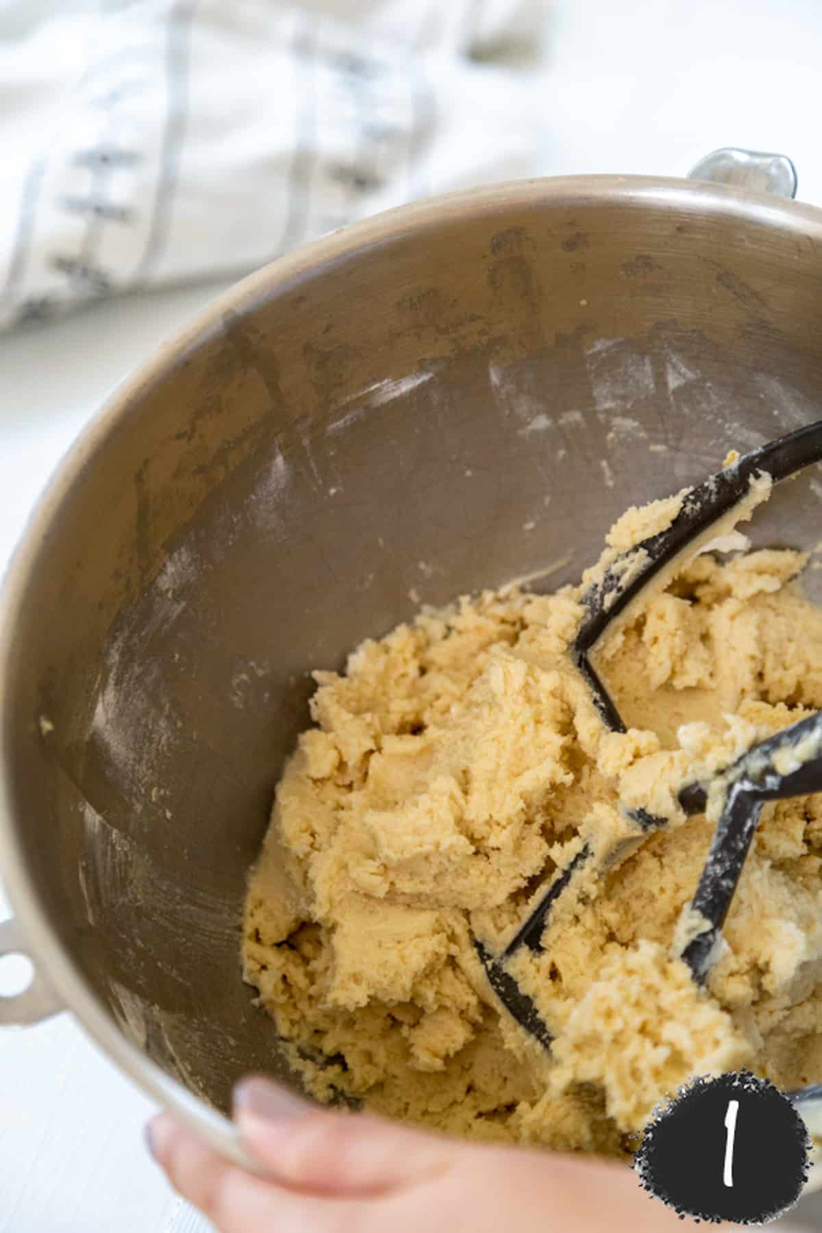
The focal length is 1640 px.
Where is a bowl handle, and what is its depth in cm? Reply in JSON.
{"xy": [748, 172], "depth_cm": 47.8}
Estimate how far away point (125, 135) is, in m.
0.609
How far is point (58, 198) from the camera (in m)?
0.597
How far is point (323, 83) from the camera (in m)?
0.644
